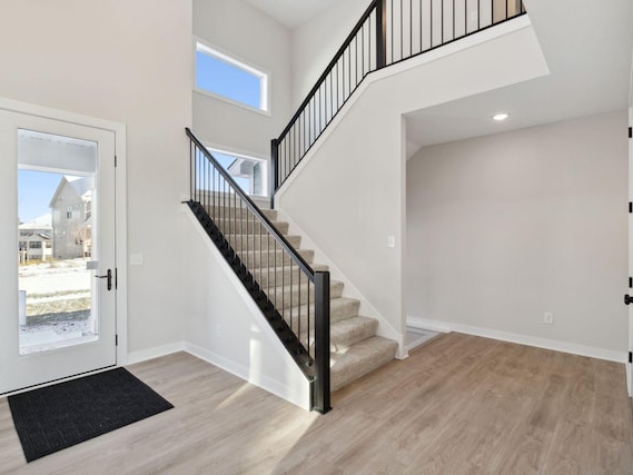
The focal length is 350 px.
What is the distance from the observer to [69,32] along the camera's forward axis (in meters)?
3.23

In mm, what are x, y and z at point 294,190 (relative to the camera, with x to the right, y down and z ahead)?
(-314, -660, 4890)

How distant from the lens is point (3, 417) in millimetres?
2563

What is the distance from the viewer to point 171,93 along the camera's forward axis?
13.0ft

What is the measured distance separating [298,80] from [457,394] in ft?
20.5

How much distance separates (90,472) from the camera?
6.55 feet

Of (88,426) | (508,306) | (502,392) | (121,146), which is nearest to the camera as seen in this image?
(88,426)

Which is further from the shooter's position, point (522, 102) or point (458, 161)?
point (458, 161)

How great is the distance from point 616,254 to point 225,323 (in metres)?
4.14

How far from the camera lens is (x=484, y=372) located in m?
3.44

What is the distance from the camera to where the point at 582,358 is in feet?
12.3

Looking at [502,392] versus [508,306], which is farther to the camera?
[508,306]

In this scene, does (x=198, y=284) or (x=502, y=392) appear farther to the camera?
(x=198, y=284)

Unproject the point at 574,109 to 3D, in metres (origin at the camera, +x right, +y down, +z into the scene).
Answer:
(2.67, -1.32, 3.59)

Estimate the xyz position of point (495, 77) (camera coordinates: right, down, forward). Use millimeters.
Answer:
(1580, -1414, 3063)

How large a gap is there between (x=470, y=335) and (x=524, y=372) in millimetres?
1211

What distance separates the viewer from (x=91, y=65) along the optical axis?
3369mm

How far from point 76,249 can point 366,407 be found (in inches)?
118

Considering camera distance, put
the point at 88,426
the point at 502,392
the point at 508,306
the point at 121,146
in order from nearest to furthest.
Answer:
1. the point at 88,426
2. the point at 502,392
3. the point at 121,146
4. the point at 508,306

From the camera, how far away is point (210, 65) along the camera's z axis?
575 cm

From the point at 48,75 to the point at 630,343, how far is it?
5.60 m

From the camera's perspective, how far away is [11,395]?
289 centimetres

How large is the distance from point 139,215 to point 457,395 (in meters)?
3.56
